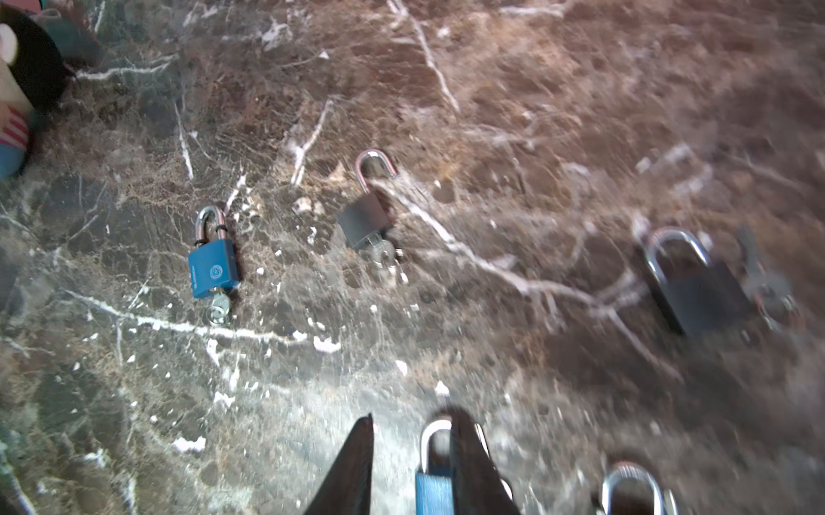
In a horizontally flipped copy of this photo, is the shackle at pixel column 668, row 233 to the left or right of the blue padlock at pixel column 213, row 265? Answer: Left
From the camera's view, which of right or left makes the statement 'the blue padlock at pixel column 213, row 265 lies to the ___ of the shackle' true? Answer: Left
Which half of the photo, left or right, would you crop off to get rid of the dark padlock at pixel column 703, row 303? Answer: Right
Which side of the image centre has room free of the dark padlock at pixel column 703, row 303, left or right? Answer: Left
